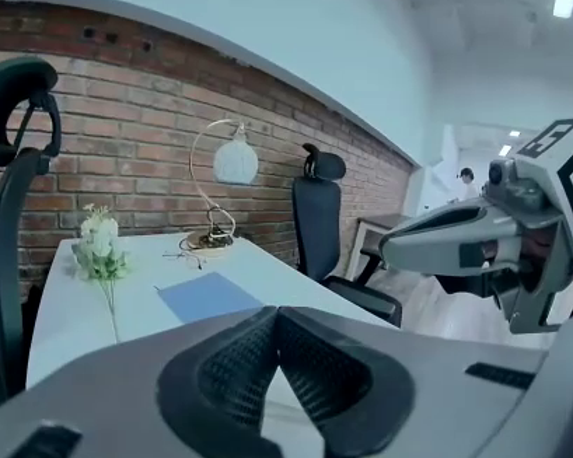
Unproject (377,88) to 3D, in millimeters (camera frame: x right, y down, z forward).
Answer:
(629, -936, 1190)

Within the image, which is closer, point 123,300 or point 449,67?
point 123,300

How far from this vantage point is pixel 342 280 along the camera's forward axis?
1.192m

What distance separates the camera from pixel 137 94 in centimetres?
49.7

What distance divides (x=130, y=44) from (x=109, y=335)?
78.0cm

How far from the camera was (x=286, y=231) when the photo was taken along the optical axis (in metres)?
1.183

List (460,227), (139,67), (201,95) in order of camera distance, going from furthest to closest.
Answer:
(201,95) > (139,67) > (460,227)

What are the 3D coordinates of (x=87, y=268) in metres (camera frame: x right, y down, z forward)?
(-0.403, 0.091, 0.334)

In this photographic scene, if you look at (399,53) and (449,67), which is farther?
(449,67)

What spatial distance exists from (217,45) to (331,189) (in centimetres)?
83.8

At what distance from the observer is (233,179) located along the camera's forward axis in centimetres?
56.6

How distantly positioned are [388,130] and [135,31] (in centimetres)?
166.6

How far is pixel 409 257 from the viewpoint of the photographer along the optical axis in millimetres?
141

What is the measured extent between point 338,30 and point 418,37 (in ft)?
5.600

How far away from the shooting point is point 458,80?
1916 mm

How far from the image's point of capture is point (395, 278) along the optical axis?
8.103 ft

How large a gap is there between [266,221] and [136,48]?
2.931ft

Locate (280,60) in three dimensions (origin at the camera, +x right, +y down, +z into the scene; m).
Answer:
(-0.017, -0.638, 0.659)

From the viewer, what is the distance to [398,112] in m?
1.517

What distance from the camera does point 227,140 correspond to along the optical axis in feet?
2.526

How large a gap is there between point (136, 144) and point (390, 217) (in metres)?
2.144

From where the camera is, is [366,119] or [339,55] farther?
[366,119]

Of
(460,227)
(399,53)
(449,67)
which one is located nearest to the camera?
(460,227)
